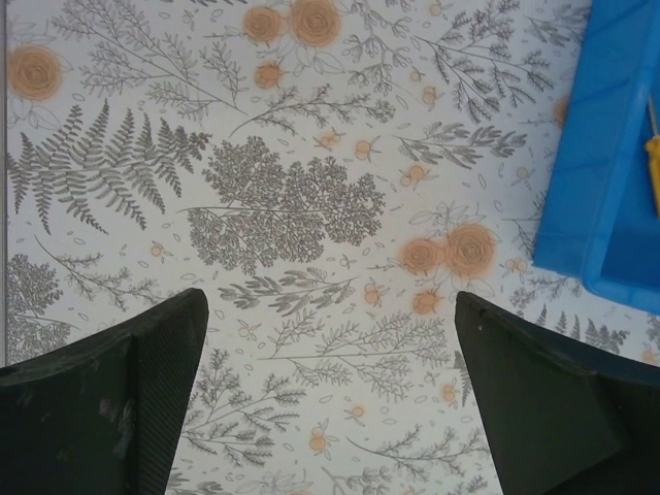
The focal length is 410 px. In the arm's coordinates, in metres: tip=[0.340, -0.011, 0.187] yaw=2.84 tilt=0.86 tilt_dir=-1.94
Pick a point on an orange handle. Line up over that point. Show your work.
Orange handle: pixel (652, 170)
Spot straight below the gripper: (313, 269)
Error right in the picture ≈ 0.279 m
Error up in the picture ≈ 0.080 m
Picture right, in the arm's axes = (cos(yaw), sin(yaw)) = (cos(2.84), sin(2.84)) = (-0.955, 0.297)
Picture up, in the arm's axes = (-sin(yaw), cos(yaw)) = (-0.297, -0.955)
Move = error right × picture right + error up × picture up = 0.279 × (-0.955, 0.297) + 0.080 × (-0.297, -0.955) = (-0.290, 0.006) m
Goal = tip + move = (0.340, -0.011) + (-0.290, 0.006) = (0.050, -0.005) m
Length of the move = √((-0.290)² + 0.006²) = 0.290 m
Already lined up (within 0.02 m)? 0.290 ≥ 0.02, so no
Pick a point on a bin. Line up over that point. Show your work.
Bin: pixel (593, 175)
Spot straight below the gripper: (313, 269)
Error right in the picture ≈ 0.195 m
Error up in the picture ≈ 0.068 m
Picture right, in the arm's axes = (cos(yaw), sin(yaw)) = (cos(2.84), sin(2.84)) = (-0.955, 0.297)
Picture up, in the arm's axes = (-sin(yaw), cos(yaw)) = (-0.297, -0.955)
Move = error right × picture right + error up × picture up = 0.195 × (-0.955, 0.297) + 0.068 × (-0.297, -0.955) = (-0.206, -0.007) m
Goal = tip + move = (0.340, -0.011) + (-0.206, -0.007) = (0.134, -0.018) m
Length of the move = √((-0.206)² + (-0.007)²) = 0.206 m
Already lined up (within 0.02 m)? 0.206 ≥ 0.02, so no
